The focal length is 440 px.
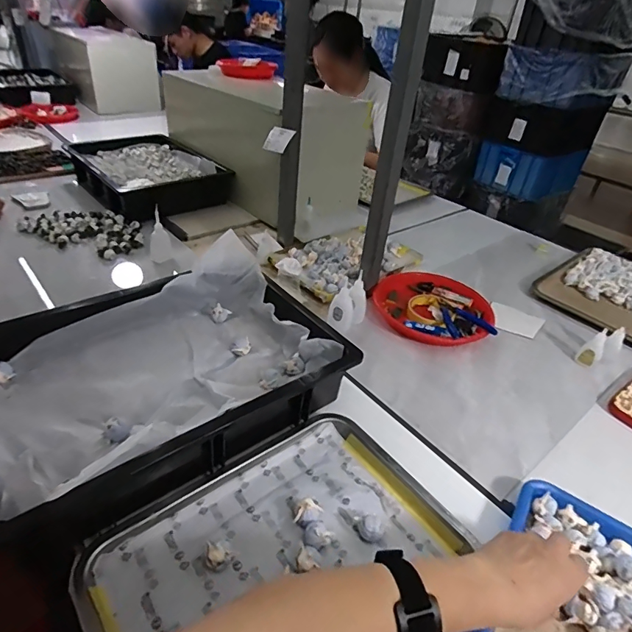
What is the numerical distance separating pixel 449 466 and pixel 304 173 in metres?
0.93

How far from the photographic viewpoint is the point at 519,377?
71.8cm

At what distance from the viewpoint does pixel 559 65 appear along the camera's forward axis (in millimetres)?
2151

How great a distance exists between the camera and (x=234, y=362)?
0.66 m

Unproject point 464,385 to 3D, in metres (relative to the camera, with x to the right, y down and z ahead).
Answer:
(0.233, 0.109, 0.698)

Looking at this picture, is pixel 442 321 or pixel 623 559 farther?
pixel 442 321

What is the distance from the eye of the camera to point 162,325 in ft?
2.42

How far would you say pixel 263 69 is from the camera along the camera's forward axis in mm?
1606

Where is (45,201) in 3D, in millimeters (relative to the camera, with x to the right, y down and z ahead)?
(-1140, -481, 1797)

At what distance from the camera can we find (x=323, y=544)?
0.45 meters

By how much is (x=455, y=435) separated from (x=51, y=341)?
0.61m

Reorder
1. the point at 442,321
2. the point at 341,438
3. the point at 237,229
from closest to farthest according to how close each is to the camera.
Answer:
the point at 341,438 → the point at 442,321 → the point at 237,229

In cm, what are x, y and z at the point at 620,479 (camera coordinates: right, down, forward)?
(39.8, 21.4, 58.8)

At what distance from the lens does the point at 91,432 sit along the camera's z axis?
52.1cm

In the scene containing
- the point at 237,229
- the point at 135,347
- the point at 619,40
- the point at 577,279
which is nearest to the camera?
the point at 135,347

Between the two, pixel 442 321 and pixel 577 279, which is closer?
pixel 442 321

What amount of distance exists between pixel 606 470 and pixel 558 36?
85.80 inches

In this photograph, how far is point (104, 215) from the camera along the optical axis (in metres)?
1.39

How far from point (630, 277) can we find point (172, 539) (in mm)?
1051

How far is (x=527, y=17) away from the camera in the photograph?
2217 millimetres

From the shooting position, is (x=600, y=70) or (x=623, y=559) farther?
(x=600, y=70)

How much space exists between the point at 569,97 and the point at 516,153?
1.236 feet

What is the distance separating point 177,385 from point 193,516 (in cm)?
17.9
